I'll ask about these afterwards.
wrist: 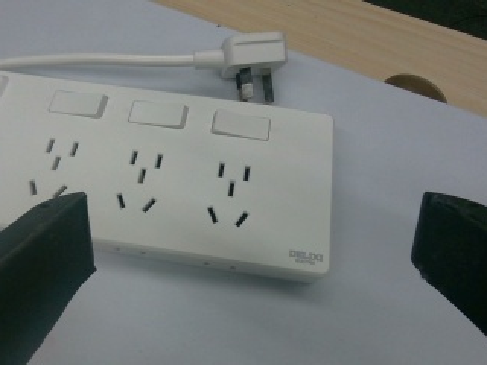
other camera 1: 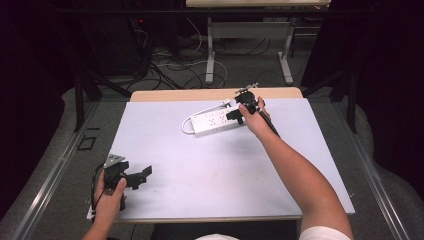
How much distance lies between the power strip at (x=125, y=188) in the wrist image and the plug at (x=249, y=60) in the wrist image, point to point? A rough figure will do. 10cm
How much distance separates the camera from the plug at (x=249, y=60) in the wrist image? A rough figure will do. 18cm
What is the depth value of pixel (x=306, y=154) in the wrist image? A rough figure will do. 17cm
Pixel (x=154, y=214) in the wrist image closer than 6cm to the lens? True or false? false
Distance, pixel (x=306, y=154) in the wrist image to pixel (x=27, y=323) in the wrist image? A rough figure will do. 14cm
